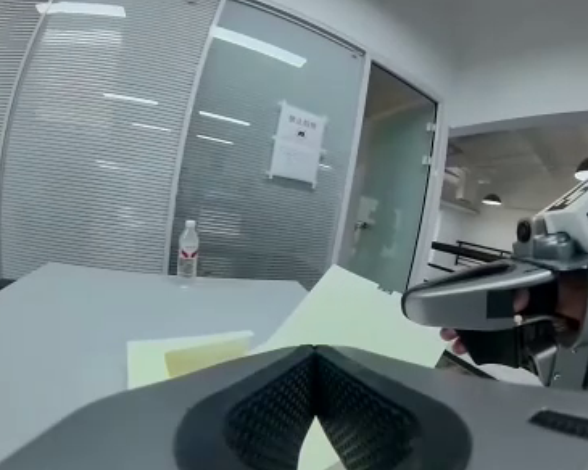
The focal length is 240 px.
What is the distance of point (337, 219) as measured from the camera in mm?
1676

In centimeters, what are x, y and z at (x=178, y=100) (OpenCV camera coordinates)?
(-64.9, -73.2, 118.1)

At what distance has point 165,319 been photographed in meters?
0.570

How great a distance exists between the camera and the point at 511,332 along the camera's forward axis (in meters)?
0.135

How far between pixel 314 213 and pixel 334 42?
4.127 feet

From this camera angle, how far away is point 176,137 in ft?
3.989

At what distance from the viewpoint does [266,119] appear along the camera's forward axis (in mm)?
1388

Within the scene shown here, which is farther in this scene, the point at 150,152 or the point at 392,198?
the point at 392,198

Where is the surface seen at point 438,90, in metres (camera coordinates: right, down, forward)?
(1.375, -1.400, 1.887)

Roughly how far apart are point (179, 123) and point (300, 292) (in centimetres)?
109.1

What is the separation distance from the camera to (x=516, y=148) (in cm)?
264.4

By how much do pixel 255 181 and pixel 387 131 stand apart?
122.5cm

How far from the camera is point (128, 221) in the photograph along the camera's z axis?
119.7 centimetres

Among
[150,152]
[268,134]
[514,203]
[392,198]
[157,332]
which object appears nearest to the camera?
[157,332]

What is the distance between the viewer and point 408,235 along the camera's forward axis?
2061 mm

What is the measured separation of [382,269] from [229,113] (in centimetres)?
172.5

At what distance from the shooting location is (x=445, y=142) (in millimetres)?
1955

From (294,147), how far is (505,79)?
2.023 meters

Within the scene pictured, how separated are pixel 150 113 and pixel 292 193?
3.104 feet

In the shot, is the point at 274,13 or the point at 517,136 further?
the point at 517,136

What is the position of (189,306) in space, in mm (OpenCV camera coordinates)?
(-304, 207, 671)

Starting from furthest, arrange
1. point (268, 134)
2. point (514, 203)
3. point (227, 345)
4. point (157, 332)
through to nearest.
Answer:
point (514, 203), point (268, 134), point (157, 332), point (227, 345)

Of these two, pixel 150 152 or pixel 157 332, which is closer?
pixel 157 332
